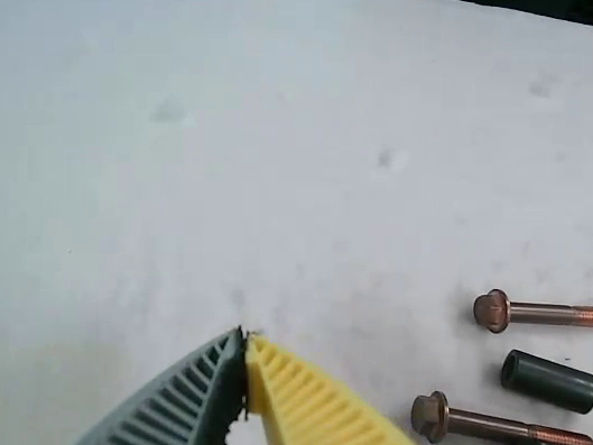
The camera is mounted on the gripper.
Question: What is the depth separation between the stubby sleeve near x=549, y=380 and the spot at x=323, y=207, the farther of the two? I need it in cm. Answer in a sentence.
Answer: Relative to the stubby sleeve near x=549, y=380, the spot at x=323, y=207 is further back by 6.9 cm.

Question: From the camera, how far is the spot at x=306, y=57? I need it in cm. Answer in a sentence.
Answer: Seen from the camera, the spot at x=306, y=57 lies at a depth of 37.9 cm.

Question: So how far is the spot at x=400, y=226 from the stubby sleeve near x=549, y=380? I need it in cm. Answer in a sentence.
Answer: The 3D distance between the spot at x=400, y=226 and the stubby sleeve near x=549, y=380 comes to 10.5 cm.

